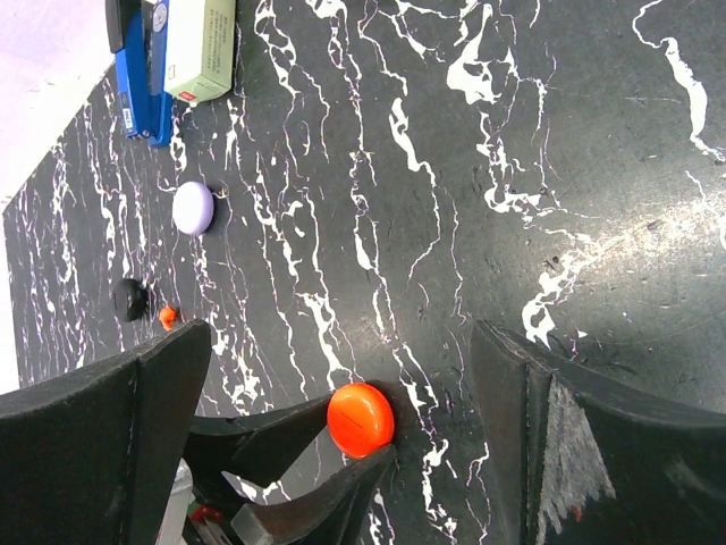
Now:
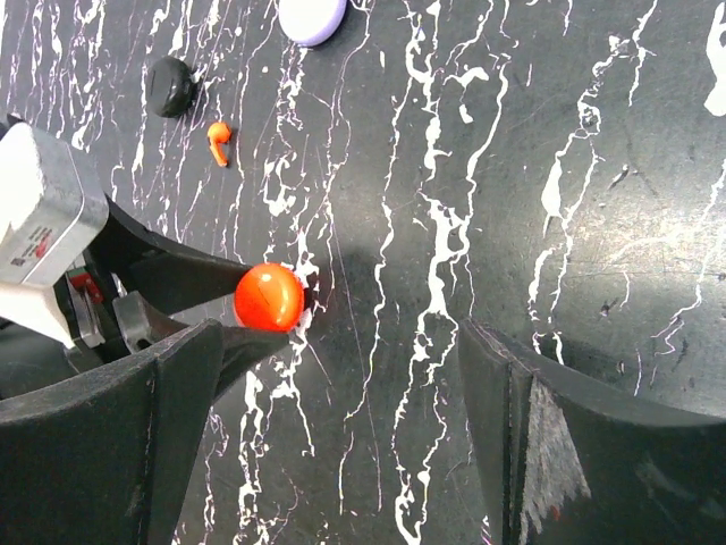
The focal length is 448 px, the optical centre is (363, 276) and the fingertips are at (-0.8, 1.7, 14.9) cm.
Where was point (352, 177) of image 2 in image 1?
[255, 304]
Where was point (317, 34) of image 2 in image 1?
[200, 223]
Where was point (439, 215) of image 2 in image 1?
[310, 302]
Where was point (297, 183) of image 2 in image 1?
[226, 324]
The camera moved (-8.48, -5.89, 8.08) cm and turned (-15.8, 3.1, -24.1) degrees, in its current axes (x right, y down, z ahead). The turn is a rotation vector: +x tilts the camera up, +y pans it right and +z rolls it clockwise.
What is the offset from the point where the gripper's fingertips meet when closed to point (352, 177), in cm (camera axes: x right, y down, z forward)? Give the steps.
Same point in image 1: (255, 304)
Lens distortion: small
With the camera's turn undone = (255, 304) rotated by (15.8, -3.1, 24.1) degrees = (250, 127)
Shift in x = 250 - 352 = -102 px
Pixels from centre = 250 - 363 = -113 px
Depth = (focal length * move right - pixels from centre * move ahead) / shift = (448 * (-8.48) - (-113) * 8.08) / (-102) = (-3799.04 - (-913.04)) / (-102) = -2886 / (-102) = 28.3 cm
Right of the camera = (x - centre x) * depth / focal length = (352 - 363) * 28.3 / 448 = -0.7 cm
Down from the camera = (y - centre y) * depth / focal length = (177 - 276) * 28.3 / 448 = -6.3 cm
Offset = (right, down, depth) - fingertips = (-0.7, -6.3, 28.3) - (-0.8, 1.7, 14.9) = (0.1, -8.0, 13.4) cm
Between the fingers? no
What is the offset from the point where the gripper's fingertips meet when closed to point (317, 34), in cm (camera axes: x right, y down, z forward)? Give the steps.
Same point in image 1: (200, 223)
Lens distortion: small
With the camera's turn undone = (200, 223) rotated by (15.8, -3.1, 24.1) degrees = (223, 13)
Shift in x = 223 - 317 = -94 px
Pixels from centre = 223 - 363 = -140 px
Depth = (focal length * move right - pixels from centre * move ahead) / shift = (448 * (-8.48) - (-140) * 8.08) / (-94) = (-3799.04 - (-1131.2)) / (-94) = -2667.84 / (-94) = 28.4 cm
Right of the camera ≈ -3.0 cm
Down from the camera ≈ -15.5 cm
Offset = (right, down, depth) - fingertips = (-3.0, -15.5, 28.4) - (-0.8, 1.7, 14.9) = (-2.2, -17.2, 13.5) cm
Between the fingers? no
